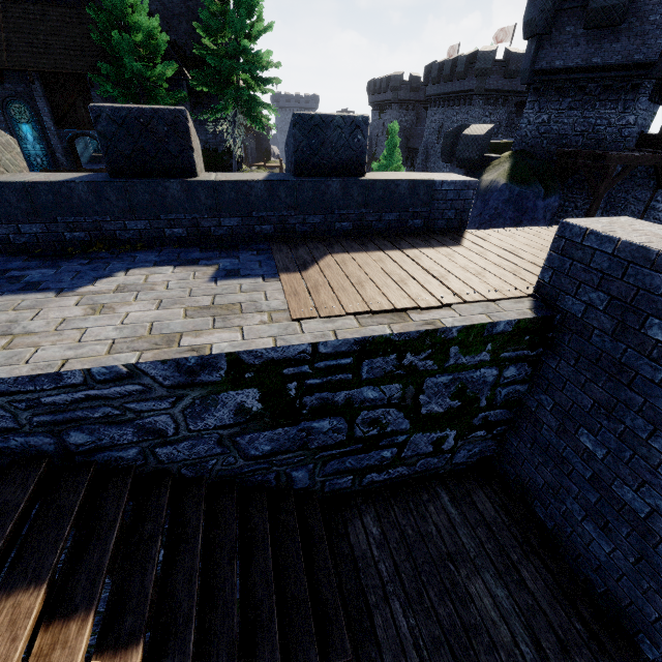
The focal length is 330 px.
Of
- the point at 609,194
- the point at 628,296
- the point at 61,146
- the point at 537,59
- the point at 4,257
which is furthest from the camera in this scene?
the point at 61,146

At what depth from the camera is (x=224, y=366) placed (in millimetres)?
3254

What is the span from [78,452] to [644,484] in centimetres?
573

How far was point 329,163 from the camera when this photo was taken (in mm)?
6000

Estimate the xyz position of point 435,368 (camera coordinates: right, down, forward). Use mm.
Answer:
(1269, 456, 4000)

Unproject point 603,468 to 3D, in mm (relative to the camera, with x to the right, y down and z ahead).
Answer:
(3056, 1537, 3711)

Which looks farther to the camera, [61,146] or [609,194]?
[61,146]

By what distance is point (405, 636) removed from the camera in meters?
3.63

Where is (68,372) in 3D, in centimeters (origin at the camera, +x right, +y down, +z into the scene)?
(-229, 37, 290)

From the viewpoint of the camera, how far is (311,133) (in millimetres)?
5684

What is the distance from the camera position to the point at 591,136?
1597 cm

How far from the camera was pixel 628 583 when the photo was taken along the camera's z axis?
3.58m

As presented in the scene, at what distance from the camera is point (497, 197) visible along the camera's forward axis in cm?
1670

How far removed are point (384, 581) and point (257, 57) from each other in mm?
23930

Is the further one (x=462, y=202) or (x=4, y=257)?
(x=462, y=202)

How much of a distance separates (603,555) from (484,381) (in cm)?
230

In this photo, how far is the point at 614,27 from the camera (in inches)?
548

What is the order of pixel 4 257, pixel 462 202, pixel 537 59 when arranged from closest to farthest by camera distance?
pixel 4 257 < pixel 462 202 < pixel 537 59

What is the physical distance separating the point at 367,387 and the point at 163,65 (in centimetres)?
2183

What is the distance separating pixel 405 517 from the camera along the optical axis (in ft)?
15.5

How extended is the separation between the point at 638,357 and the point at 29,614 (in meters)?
5.55

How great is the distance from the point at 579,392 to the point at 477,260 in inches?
100
